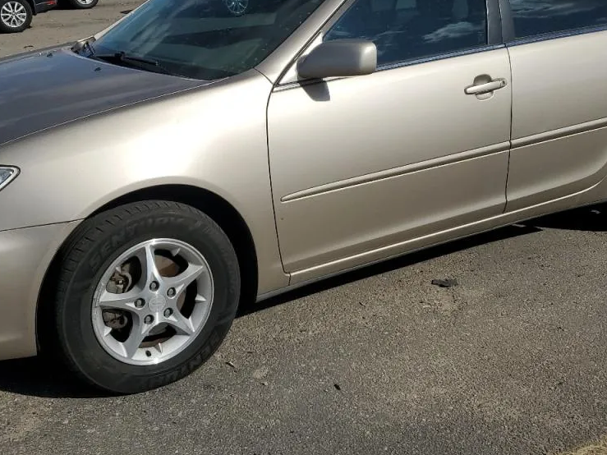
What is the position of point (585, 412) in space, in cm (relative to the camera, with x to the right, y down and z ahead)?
(97, 63, 301)

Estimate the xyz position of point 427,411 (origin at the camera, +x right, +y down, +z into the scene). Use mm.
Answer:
(429, 635, 3030)

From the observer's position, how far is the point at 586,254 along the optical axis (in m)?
4.42

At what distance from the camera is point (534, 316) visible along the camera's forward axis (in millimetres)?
3747

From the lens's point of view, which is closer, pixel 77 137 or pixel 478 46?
pixel 77 137

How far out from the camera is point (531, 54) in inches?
153

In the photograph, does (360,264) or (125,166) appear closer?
(125,166)

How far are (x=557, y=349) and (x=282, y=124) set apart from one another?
1409 millimetres

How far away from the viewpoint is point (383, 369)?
3.31 m

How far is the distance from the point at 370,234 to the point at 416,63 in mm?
736

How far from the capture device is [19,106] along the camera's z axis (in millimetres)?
3193

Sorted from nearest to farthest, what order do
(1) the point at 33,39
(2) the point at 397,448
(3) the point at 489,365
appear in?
(2) the point at 397,448 < (3) the point at 489,365 < (1) the point at 33,39

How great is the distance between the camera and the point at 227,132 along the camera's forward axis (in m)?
3.10

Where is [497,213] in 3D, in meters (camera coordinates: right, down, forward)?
(0.90, -0.06, 4.00)

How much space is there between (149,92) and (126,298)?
77 cm

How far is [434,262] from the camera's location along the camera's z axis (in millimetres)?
4339

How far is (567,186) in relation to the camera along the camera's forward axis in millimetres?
4213

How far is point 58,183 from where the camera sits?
2807mm

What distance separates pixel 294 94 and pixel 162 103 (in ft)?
1.67

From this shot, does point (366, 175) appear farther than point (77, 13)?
No

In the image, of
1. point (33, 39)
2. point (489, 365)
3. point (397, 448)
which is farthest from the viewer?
point (33, 39)

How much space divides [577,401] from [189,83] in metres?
1.82

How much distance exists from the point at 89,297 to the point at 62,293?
94 mm
